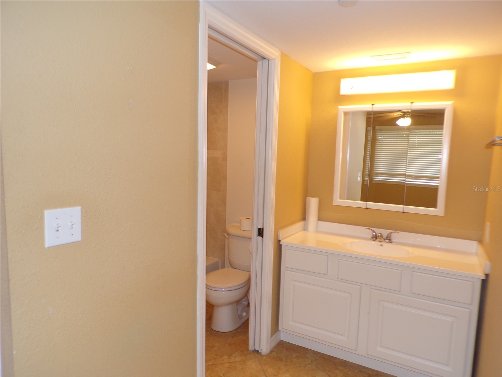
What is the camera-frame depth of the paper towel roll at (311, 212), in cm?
288.4
